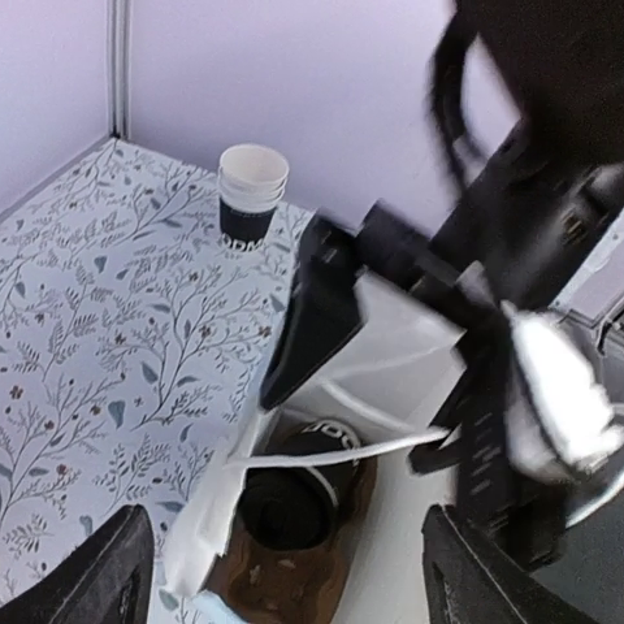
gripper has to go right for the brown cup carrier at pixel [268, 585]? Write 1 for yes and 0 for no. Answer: 0
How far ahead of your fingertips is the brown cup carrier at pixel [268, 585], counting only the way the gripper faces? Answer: Approx. 15.3 cm
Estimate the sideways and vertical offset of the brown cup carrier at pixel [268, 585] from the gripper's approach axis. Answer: Left 1.8 cm, then down 31.0 cm
